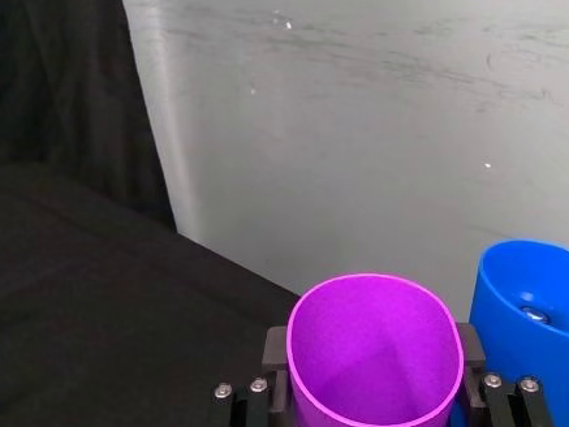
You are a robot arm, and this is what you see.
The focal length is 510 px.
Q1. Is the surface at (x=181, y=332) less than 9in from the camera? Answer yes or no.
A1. no

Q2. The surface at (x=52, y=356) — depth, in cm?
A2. ~43.2cm

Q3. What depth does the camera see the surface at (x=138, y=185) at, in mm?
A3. ~991mm

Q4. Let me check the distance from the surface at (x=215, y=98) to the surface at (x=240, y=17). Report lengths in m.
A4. ~0.168m

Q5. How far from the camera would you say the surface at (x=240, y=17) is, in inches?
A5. ~31.4in

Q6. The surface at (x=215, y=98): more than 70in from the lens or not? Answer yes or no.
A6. no

